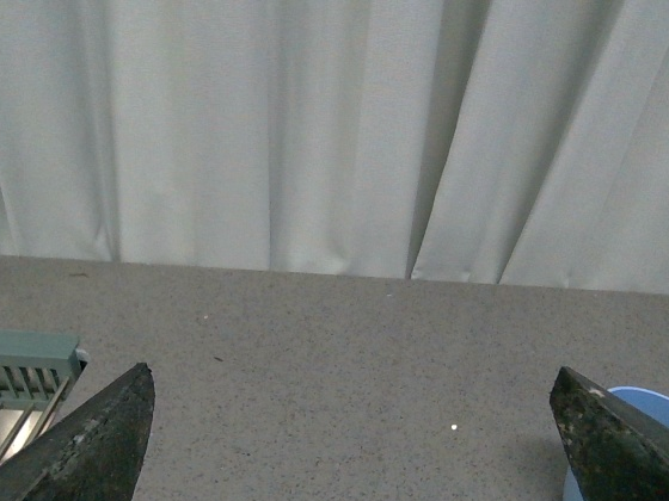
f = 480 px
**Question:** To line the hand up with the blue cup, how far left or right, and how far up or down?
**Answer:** Right: 0.256m / down: 0.183m

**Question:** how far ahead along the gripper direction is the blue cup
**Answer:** 0.182m

